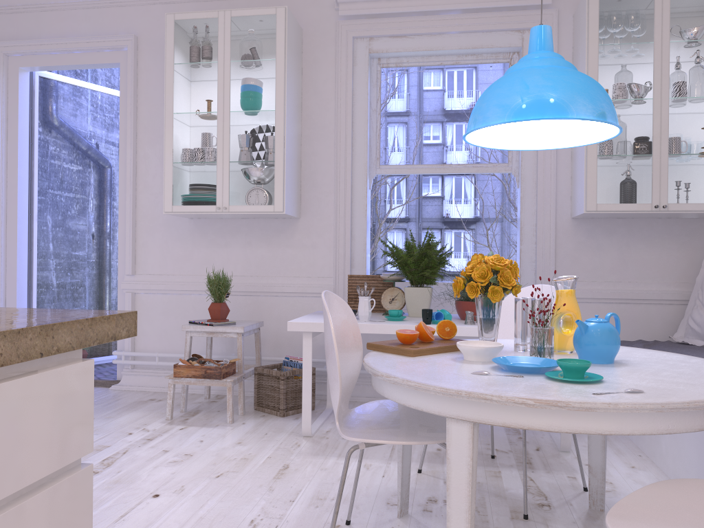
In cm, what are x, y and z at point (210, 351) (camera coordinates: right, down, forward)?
(-95, 59, 409)

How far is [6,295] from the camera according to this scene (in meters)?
4.65

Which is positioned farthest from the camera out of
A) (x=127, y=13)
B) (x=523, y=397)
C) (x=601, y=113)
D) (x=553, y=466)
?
(x=127, y=13)

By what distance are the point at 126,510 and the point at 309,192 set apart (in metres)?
2.46

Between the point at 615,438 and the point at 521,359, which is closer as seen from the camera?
the point at 521,359

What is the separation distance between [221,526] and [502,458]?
4.66 ft

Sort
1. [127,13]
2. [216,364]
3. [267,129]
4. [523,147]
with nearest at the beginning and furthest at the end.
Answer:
[523,147], [216,364], [267,129], [127,13]

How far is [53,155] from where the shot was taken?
4.96 meters

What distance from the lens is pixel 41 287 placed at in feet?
16.1

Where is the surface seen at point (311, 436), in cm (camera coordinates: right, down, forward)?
(-21, 92, 325)

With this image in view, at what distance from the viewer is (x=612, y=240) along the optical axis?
389cm

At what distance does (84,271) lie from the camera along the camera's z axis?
5.20m

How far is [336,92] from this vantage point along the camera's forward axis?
417 cm

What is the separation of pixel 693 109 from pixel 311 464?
285cm

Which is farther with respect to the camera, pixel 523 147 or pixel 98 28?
pixel 98 28

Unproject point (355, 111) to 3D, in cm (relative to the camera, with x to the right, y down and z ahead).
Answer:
(3, -105, 420)

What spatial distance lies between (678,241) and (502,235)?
11.3 feet

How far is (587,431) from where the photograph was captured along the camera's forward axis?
1374 mm

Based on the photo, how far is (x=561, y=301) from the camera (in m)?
2.07

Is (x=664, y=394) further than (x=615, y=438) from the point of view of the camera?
No

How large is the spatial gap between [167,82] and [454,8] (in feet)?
6.31

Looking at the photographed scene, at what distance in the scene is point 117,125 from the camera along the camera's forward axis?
545 centimetres

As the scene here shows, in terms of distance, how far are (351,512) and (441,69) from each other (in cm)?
309
